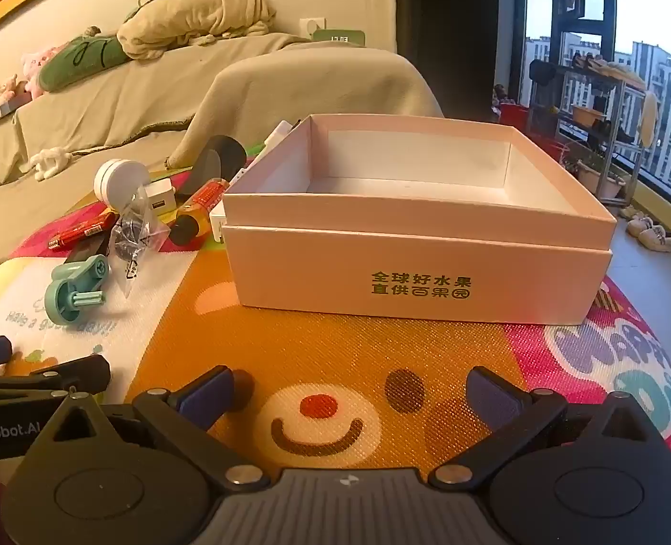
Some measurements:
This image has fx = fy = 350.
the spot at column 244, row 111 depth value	0.40 meters
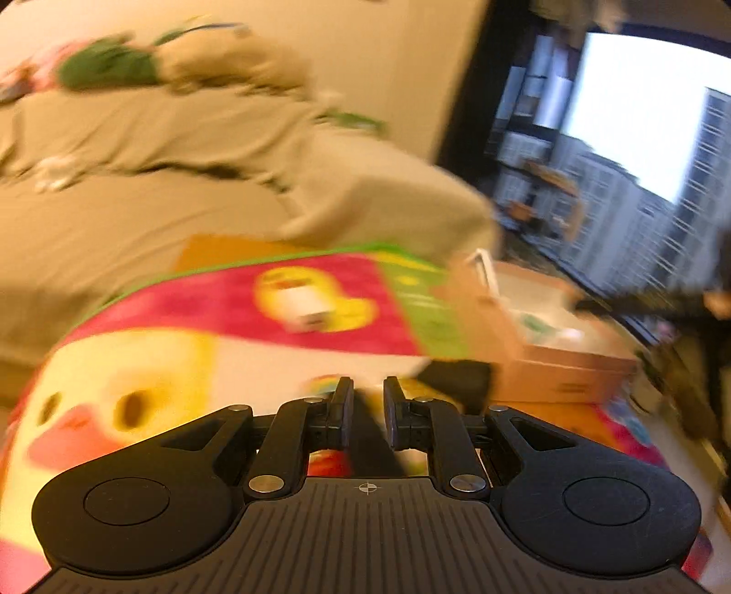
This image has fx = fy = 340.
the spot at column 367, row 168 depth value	0.46 meters
